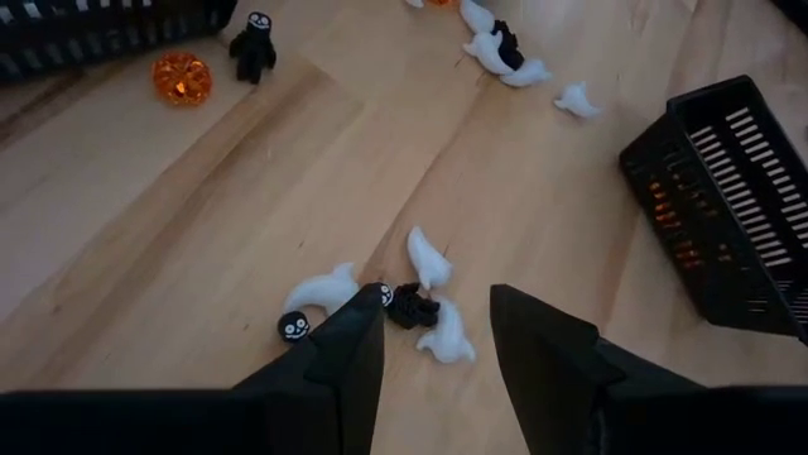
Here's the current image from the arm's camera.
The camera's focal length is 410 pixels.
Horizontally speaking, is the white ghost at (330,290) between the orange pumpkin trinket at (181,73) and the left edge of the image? no
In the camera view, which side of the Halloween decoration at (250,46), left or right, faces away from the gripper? left
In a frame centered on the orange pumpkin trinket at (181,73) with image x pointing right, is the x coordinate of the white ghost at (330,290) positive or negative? positive
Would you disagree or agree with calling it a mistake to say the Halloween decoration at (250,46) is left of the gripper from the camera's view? disagree
